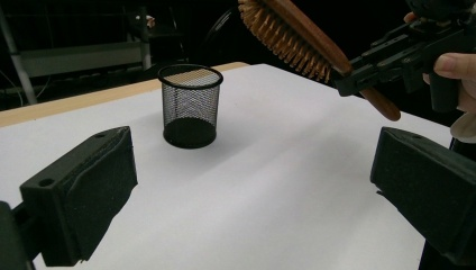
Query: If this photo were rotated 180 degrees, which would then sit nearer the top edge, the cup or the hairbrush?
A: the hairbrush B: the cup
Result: B
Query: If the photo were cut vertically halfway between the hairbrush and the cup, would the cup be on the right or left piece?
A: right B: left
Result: B
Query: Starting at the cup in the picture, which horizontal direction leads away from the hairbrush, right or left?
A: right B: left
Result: B
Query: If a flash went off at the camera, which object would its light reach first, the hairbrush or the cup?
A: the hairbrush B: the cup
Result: A
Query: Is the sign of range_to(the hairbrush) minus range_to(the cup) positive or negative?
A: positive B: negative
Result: B
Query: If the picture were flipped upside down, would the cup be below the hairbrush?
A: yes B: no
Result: B
